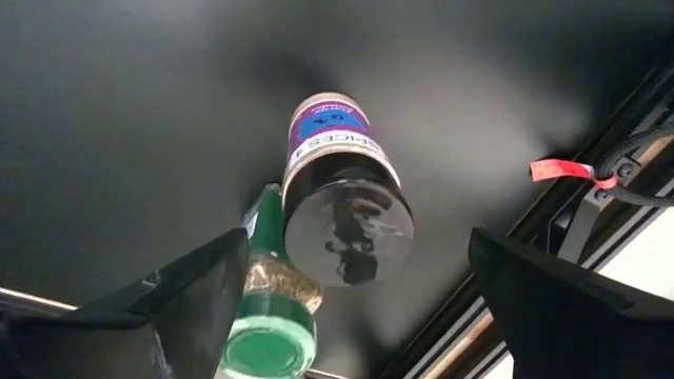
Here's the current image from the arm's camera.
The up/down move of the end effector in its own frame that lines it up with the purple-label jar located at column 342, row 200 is 15mm up.
